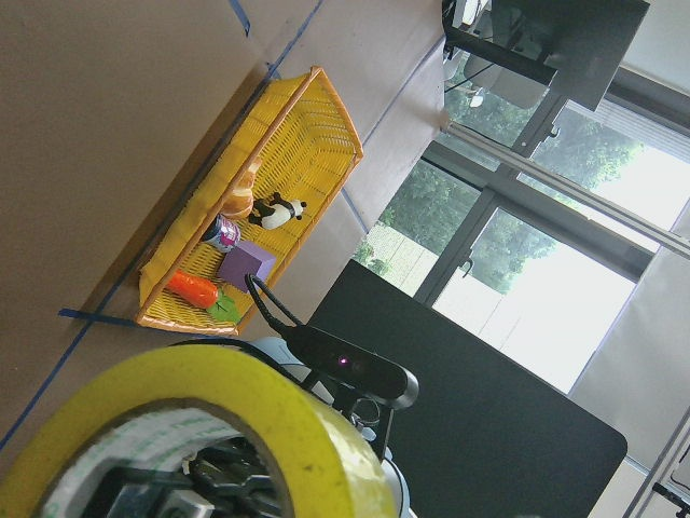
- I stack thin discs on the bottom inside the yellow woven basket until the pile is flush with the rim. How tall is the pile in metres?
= 0.06
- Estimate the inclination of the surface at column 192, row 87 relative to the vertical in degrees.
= 90
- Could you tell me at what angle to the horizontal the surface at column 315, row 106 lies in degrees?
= 65
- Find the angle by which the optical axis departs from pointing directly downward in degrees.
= 73
